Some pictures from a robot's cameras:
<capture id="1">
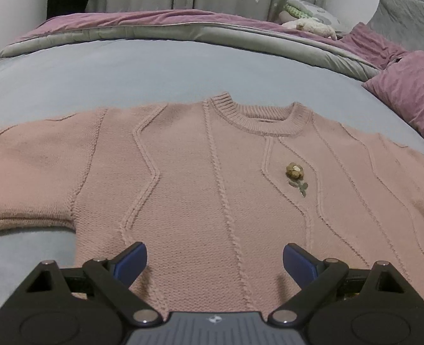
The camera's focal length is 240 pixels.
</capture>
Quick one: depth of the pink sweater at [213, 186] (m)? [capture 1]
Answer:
Approximately 0.230m
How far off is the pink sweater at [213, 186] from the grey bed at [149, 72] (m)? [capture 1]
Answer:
Approximately 0.378m
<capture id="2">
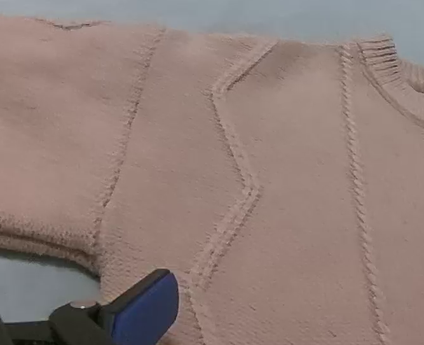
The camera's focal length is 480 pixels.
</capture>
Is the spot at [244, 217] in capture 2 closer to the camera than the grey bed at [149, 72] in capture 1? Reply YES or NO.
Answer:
YES
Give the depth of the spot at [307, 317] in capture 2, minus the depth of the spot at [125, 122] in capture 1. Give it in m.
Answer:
-0.065m
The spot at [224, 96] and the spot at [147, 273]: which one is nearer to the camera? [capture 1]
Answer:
The spot at [147, 273]
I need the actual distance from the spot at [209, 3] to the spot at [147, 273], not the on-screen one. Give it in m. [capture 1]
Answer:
Approximately 2.342m
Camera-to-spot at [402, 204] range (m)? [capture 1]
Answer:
Approximately 0.249m
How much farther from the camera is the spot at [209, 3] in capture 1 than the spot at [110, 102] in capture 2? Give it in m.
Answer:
1.541m
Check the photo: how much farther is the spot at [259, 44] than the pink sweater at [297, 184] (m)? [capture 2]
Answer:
Approximately 0.056m
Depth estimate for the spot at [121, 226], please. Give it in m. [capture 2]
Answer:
Approximately 0.211m
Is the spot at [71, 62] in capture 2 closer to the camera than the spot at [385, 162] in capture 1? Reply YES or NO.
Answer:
YES
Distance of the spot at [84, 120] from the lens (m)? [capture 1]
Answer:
Approximately 0.254m
